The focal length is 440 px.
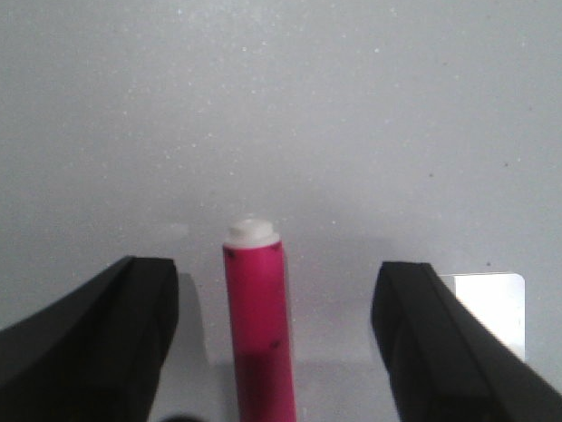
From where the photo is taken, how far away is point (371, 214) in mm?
129

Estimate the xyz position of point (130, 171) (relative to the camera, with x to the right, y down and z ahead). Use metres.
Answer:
(-0.043, -0.011, 0.127)

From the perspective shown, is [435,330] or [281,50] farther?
[281,50]

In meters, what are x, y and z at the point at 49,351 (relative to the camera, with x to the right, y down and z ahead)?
(-0.037, 0.022, 0.072)

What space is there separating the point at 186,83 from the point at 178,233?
43mm

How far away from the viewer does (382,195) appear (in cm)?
12.8

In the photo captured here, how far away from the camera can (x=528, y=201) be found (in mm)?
129

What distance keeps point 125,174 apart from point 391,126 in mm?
77

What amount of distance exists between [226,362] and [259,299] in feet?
0.097

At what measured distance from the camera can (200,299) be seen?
131 mm

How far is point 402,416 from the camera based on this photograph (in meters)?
0.089

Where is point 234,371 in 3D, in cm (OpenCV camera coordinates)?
(-1.4, 4.7, 13.3)

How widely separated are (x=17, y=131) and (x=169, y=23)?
0.171ft

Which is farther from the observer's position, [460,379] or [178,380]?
[178,380]

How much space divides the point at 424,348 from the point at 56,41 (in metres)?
0.121

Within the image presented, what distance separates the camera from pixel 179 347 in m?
0.132

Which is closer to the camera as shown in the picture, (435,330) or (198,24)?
(435,330)

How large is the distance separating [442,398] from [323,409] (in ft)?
0.231

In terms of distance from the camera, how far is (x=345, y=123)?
126 millimetres

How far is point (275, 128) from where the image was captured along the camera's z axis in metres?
0.126

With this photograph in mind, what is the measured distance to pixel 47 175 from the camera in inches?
4.99
